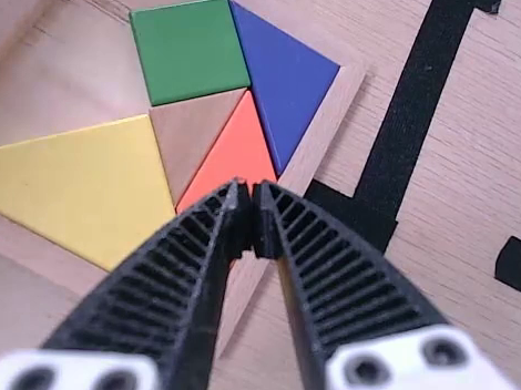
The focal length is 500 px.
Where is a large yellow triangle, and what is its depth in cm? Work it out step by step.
Position in the image: (69, 180)
Edges: (44, 137), (70, 250)
Size in pixels = √((70 − 44)² + (250 − 137)²) = 116 px
Real size ≈ 3.7 cm
Distance = focal length × real size / size in pixels = 500 × 3.7 / 116 = 15.9 cm
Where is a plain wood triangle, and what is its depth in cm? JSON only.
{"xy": [194, 135], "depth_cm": 17.1}
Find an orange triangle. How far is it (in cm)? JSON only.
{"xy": [235, 160], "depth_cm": 17.3}
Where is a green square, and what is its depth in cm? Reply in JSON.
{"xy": [189, 49], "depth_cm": 17.9}
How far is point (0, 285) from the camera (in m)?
0.154
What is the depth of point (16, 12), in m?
0.171
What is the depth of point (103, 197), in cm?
16.0
